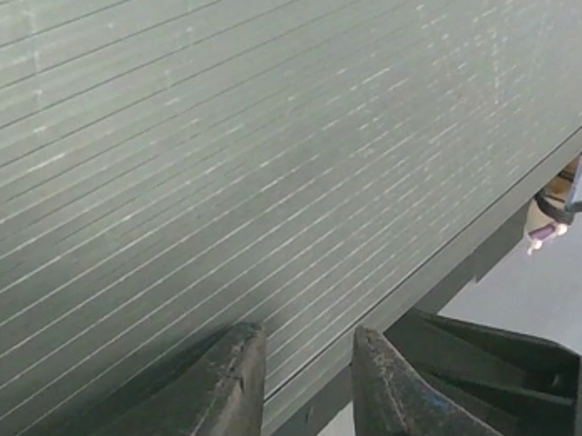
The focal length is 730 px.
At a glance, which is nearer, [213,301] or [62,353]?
[62,353]

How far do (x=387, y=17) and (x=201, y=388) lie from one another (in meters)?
0.10

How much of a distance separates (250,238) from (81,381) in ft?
0.14

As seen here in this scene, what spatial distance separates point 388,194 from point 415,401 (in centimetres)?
8.7

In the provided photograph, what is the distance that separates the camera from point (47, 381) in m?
0.12

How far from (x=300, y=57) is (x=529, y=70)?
0.10 meters

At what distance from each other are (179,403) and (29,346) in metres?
0.03

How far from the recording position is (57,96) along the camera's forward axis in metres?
0.11

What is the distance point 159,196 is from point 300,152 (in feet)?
0.12

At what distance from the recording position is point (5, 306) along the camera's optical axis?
0.11m

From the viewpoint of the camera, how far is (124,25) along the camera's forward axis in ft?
0.38

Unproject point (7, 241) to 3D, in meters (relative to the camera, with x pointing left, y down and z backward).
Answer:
(0.042, 0.004, -0.109)

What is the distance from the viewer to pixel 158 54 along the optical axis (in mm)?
120

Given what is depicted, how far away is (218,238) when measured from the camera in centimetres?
14.0

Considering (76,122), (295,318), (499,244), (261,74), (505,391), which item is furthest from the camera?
(499,244)

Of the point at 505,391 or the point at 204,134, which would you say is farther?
the point at 505,391

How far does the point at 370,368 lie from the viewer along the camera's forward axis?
11.5 centimetres

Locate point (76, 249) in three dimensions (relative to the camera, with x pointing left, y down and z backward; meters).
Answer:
(0.035, 0.005, -0.117)

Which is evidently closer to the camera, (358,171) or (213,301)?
(213,301)

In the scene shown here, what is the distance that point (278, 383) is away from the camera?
0.543ft

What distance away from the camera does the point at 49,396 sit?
0.12m

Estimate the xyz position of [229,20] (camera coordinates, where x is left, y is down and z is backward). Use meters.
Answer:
(0.011, -0.034, -0.129)

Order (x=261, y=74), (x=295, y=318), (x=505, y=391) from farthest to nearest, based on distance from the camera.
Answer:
(x=505, y=391)
(x=295, y=318)
(x=261, y=74)
